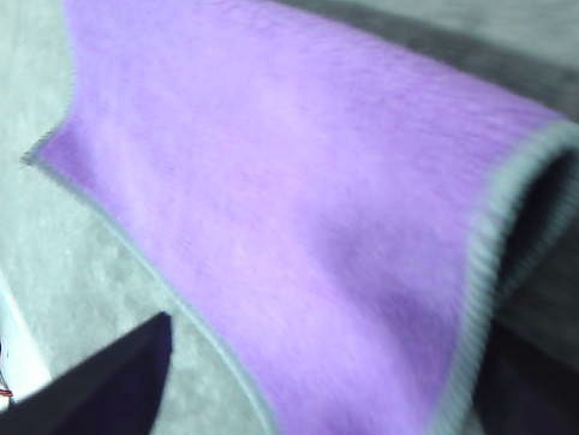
In camera coordinates, the point at (395, 113) has a depth of 112mm.
The vector from the point at (425, 33) to the cloth at (308, 236) has a length of 59mm.
Of the point at (427, 231) and the point at (425, 33), the one in front from the camera's view is the point at (427, 231).
The distance from the camera to the cloth at (308, 236) is 146mm.
Going straight from the point at (84, 179) to the point at (427, 231) covers 194mm.
Comparing the point at (84, 179) and the point at (251, 264), the more distant object is the point at (84, 179).
The camera sees the point at (332, 374) at a depth of 141mm.
The Euclidean distance from the point at (332, 374) to the point at (395, 113) measures 69mm.
